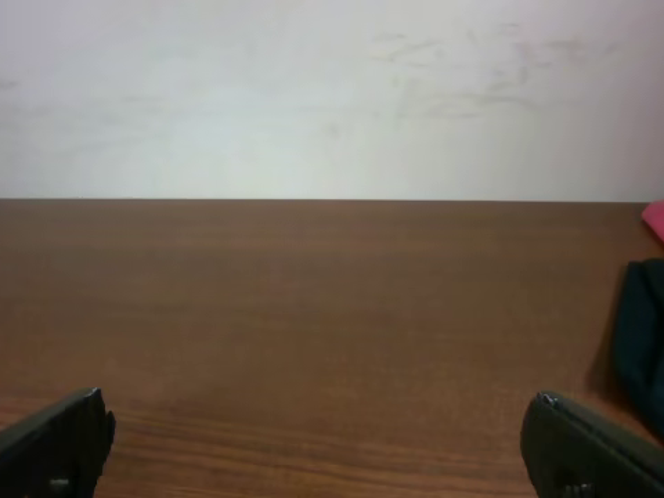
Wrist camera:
The point at (479, 101) has a depth from the camera of 0.56 metres.
The point at (137, 76) has a depth from the camera of 0.58 metres.
The point at (155, 234) sits 0.56 metres from the camera.
